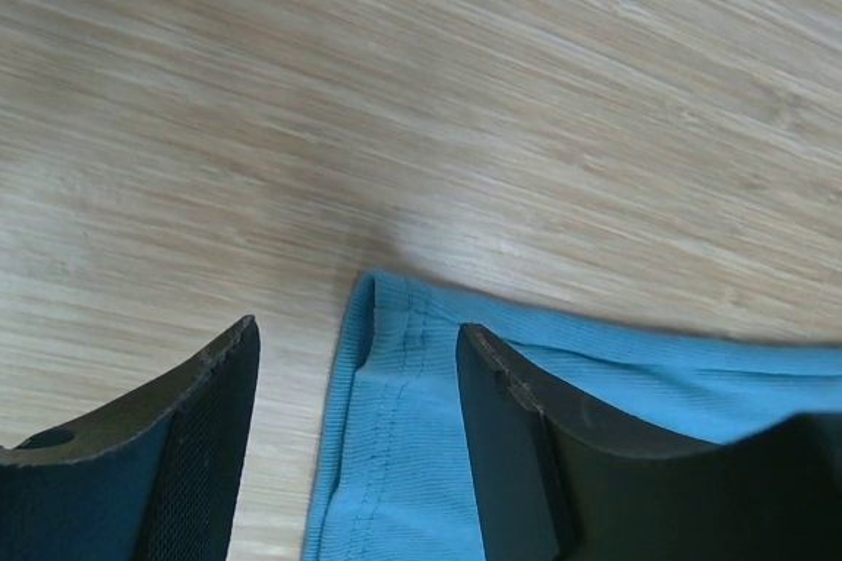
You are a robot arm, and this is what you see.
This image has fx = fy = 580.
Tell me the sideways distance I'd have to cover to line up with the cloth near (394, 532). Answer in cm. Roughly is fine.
right: 1 cm
